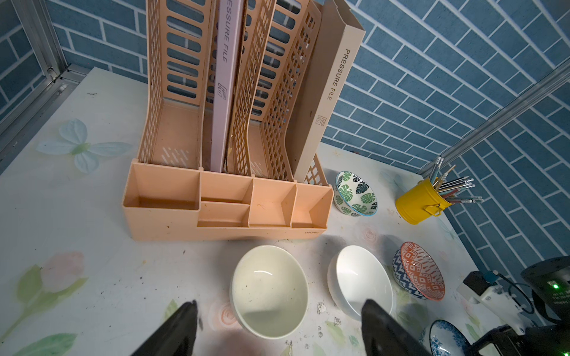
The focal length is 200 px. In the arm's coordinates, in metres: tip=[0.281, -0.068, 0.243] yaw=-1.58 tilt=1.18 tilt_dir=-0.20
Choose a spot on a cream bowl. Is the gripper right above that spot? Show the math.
Cream bowl: pixel (271, 289)
Where the gripper would land: (206, 336)
Offset right in the image ≈ 0.088 m
Offset up in the image ≈ 0.060 m
Image right, in the arm's axes = (cos(yaw), sin(yaw)) = (cos(-1.58), sin(-1.58)) = (-0.009, -1.000)
Image up, in the arm's axes = (-sin(yaw), cos(yaw)) = (1.000, -0.009)
Move = offset right * image right + offset up * image up = 0.088 * (-0.009, -1.000) + 0.060 * (1.000, -0.009) = (0.059, -0.089) m
Goal = tip + move = (0.281, -0.068) + (0.059, -0.089) = (0.340, -0.157) m
Length of the move = sqrt(0.059^2 + (-0.089)^2) = 0.107 m
Lined up (within 0.02 m)? 0.107 >= 0.02, so no
